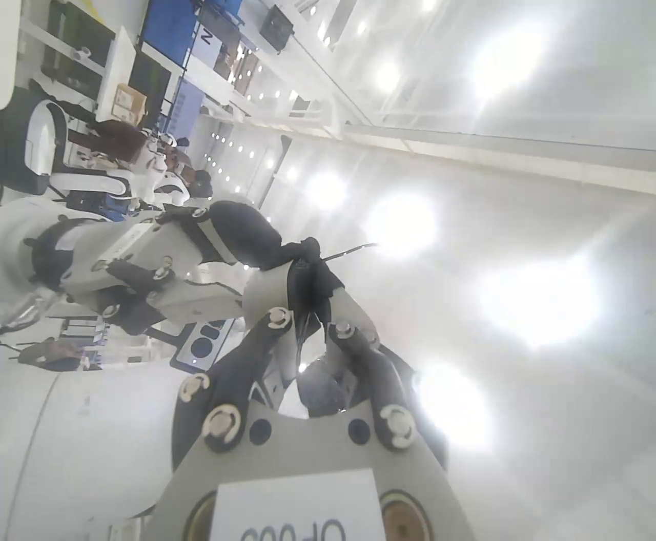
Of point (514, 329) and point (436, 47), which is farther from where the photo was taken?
point (436, 47)

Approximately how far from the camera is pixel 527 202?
3162 millimetres

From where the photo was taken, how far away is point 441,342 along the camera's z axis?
11.560ft

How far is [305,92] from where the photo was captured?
5.16 meters

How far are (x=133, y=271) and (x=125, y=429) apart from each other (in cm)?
34.0

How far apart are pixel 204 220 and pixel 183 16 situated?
6078 millimetres

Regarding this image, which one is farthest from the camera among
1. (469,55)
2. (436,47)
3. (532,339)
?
(436,47)

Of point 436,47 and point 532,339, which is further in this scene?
point 436,47

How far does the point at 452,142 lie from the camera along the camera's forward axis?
3.64 m

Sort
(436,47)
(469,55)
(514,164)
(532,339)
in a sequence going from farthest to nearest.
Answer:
(436,47)
(469,55)
(514,164)
(532,339)

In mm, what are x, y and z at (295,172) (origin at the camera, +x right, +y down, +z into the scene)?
(-485, -2372, 5611)

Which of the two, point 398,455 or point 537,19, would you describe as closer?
point 398,455

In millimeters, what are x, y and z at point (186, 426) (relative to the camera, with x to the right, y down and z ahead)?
(-36, 43, 63)

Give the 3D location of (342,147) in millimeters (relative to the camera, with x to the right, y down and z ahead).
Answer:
(596, -2743, 5153)

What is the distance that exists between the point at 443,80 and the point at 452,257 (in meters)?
3.07

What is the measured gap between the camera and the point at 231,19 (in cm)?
406.1

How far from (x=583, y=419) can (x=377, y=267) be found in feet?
10.04

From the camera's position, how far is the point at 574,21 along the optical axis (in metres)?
2.89

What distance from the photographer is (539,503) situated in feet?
9.02

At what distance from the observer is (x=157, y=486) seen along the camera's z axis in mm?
326

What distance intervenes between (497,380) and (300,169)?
5.43m

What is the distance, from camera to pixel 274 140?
6065mm

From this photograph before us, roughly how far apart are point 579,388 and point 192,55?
312.56 inches
